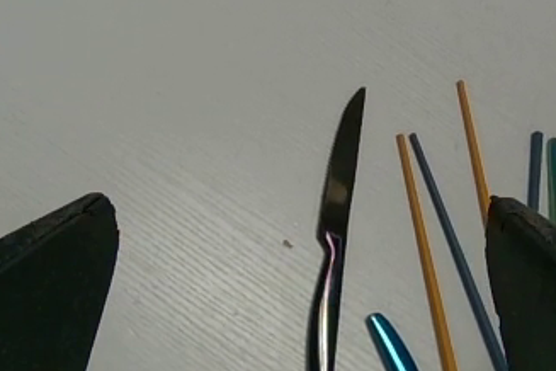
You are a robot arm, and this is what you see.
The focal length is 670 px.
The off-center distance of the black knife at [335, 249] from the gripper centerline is 1.3 cm right.
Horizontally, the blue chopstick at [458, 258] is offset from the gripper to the right.
